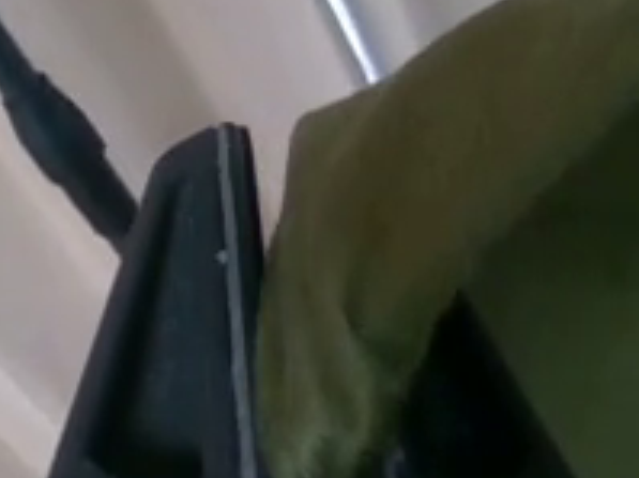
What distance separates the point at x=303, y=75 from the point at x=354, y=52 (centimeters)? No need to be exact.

4 centimeters

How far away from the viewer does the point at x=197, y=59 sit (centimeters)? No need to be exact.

77 centimeters

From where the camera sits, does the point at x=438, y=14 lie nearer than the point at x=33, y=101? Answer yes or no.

no

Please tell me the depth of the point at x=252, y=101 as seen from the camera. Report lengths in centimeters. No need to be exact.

80 centimeters

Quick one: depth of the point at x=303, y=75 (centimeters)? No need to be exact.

77 centimeters

